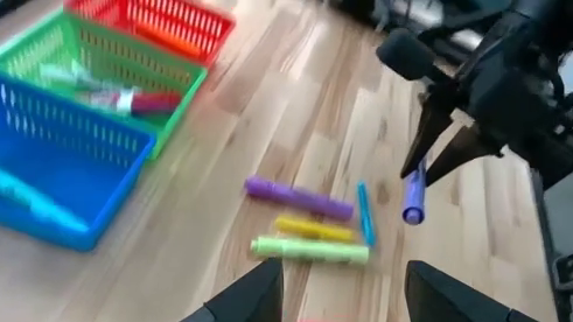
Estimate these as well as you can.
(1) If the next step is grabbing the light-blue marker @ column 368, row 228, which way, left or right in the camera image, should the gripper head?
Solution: right
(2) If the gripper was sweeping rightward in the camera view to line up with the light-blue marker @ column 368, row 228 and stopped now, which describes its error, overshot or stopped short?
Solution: stopped short
